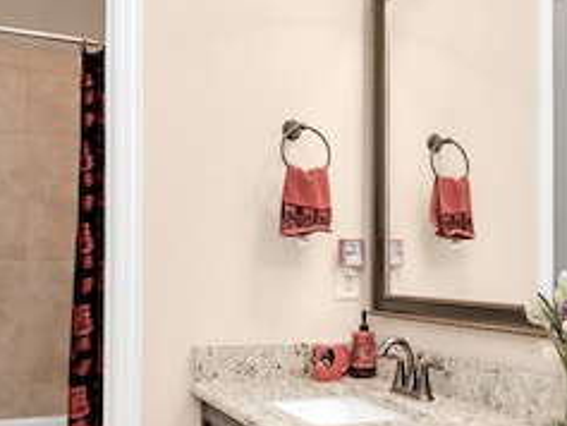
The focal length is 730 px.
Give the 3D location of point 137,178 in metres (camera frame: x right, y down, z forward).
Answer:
(-0.39, -0.09, 1.98)

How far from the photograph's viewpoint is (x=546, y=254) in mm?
1632

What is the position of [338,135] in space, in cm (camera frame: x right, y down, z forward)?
(17, -23, 227)

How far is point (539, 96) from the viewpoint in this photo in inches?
66.7

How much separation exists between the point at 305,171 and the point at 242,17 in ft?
1.56

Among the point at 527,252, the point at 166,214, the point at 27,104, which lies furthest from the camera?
the point at 27,104

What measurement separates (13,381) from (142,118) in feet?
6.50

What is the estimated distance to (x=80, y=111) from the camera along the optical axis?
341cm

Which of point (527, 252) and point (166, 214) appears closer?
point (527, 252)

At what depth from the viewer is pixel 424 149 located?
6.77ft

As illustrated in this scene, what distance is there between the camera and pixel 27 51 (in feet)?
12.0

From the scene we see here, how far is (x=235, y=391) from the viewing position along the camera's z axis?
191 centimetres

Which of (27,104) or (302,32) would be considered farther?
(27,104)

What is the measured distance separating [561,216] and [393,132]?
0.70 meters

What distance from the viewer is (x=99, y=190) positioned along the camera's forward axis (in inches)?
117

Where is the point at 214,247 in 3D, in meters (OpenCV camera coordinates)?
(-0.19, 0.10, 2.08)

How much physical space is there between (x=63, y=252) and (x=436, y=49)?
2283mm

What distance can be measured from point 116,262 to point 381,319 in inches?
32.2

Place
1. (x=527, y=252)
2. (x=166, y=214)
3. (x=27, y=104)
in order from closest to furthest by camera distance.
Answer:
(x=527, y=252)
(x=166, y=214)
(x=27, y=104)

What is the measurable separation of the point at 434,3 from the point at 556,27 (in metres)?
0.47

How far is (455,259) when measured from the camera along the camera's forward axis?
6.36ft

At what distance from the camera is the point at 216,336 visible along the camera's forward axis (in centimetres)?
207
